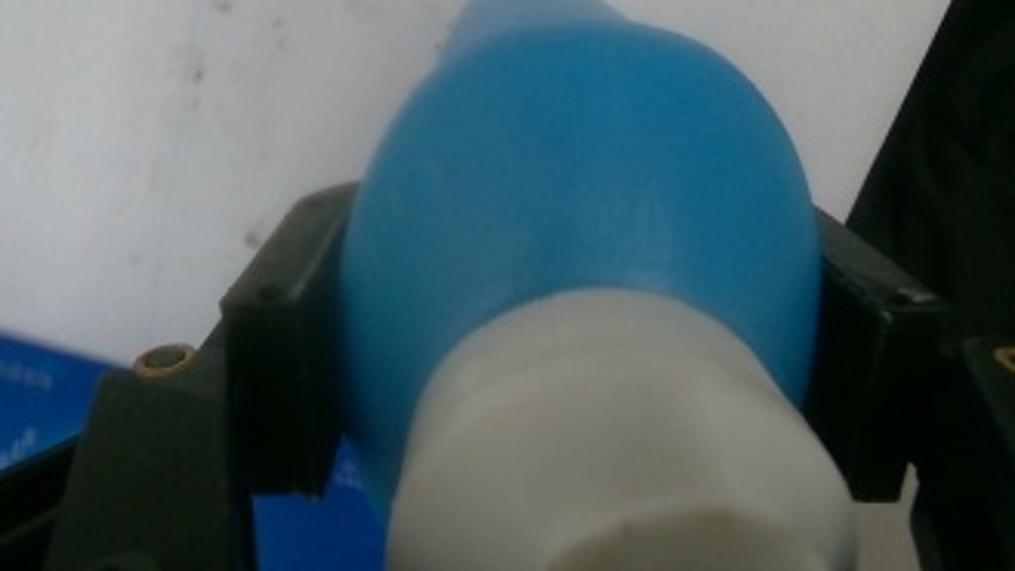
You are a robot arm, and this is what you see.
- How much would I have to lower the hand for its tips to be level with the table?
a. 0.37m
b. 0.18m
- b
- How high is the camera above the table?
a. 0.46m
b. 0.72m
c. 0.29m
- c
